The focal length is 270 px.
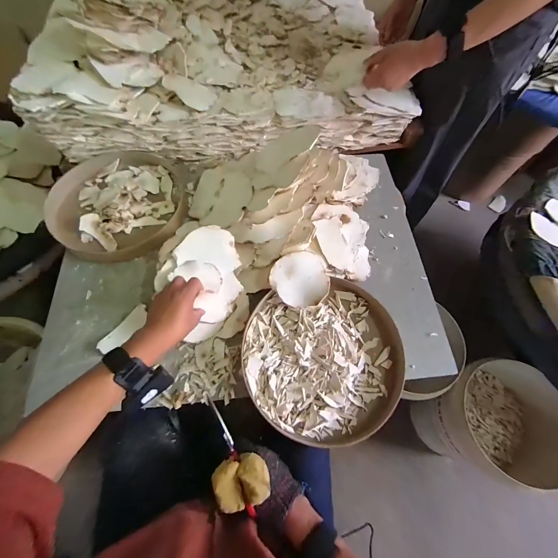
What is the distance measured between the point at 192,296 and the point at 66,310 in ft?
1.072

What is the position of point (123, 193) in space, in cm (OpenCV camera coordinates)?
(-37.2, -20.5, 64.7)

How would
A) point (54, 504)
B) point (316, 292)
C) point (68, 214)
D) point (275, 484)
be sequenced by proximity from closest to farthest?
1. point (54, 504)
2. point (275, 484)
3. point (316, 292)
4. point (68, 214)

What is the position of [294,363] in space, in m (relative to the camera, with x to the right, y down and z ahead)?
(0.030, 0.160, 0.516)

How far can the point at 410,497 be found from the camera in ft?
3.021

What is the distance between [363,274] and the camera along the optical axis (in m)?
0.604

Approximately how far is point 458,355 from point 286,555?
60.7 centimetres

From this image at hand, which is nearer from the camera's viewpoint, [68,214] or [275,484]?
[275,484]

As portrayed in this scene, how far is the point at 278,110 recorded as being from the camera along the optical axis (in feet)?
2.152

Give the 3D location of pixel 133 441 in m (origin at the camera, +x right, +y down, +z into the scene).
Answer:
(-0.264, 0.296, 0.493)

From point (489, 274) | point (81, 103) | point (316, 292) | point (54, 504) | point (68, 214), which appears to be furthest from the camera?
point (489, 274)

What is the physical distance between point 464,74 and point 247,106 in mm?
505

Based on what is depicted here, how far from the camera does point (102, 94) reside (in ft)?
1.990

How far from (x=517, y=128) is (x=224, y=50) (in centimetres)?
115.4

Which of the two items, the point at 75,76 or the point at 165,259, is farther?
the point at 75,76

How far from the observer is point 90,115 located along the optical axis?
0.611 metres

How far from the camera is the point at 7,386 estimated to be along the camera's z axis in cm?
90.0

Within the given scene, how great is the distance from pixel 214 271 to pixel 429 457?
37.44 inches

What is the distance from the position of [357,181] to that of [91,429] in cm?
67.0

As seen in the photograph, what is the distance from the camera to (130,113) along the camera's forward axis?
24.34 inches

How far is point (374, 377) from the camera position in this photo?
0.519 metres

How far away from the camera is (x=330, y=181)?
23.13 inches
